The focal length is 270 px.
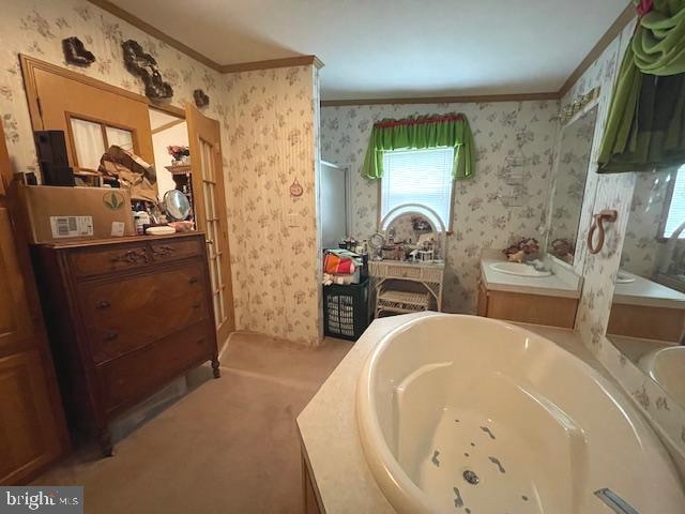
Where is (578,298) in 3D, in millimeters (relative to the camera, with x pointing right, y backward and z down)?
(1468, -1671, 256)

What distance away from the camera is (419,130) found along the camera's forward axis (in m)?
2.71

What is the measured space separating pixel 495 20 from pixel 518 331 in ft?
5.86

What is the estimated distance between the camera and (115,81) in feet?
5.11

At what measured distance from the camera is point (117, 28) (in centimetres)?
153

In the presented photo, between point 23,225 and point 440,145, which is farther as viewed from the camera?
point 440,145

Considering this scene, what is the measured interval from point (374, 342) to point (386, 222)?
1.78 meters

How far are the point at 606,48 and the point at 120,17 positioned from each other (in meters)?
2.87

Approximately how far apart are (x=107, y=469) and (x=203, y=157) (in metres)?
1.92

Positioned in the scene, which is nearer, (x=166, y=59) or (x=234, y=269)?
(x=166, y=59)

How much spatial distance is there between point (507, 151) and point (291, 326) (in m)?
2.66

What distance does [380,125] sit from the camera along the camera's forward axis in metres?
2.81

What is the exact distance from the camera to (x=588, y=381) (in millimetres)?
1165

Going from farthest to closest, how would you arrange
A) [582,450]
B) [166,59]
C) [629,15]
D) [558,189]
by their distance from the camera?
[558,189] > [166,59] > [629,15] > [582,450]

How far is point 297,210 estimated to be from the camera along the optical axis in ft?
7.43

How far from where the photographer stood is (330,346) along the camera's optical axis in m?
2.44

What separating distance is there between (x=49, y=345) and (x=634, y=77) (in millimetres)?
2847

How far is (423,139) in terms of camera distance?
271 cm

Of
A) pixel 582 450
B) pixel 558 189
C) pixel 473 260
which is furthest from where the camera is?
pixel 473 260

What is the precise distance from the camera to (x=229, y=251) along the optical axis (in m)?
2.46

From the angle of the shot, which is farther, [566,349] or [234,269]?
[234,269]

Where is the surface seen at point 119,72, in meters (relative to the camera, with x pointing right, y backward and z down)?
(-1.31, -1.57, -1.08)

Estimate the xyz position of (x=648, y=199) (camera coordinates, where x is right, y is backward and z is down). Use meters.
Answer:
(1.29, -1.13, -0.24)
